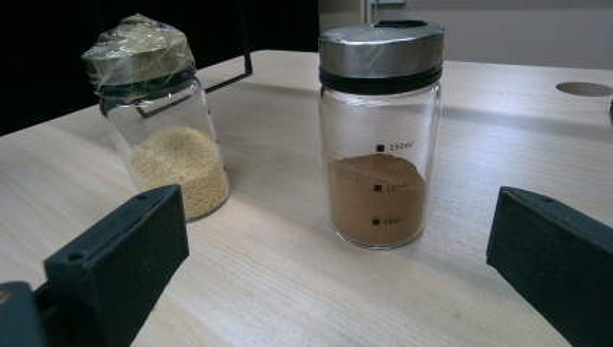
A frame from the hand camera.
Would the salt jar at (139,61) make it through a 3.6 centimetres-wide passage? no
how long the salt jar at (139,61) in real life 12.2 centimetres
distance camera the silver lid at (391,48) 11.8 centimetres
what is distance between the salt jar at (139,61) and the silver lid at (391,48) 12.2 centimetres
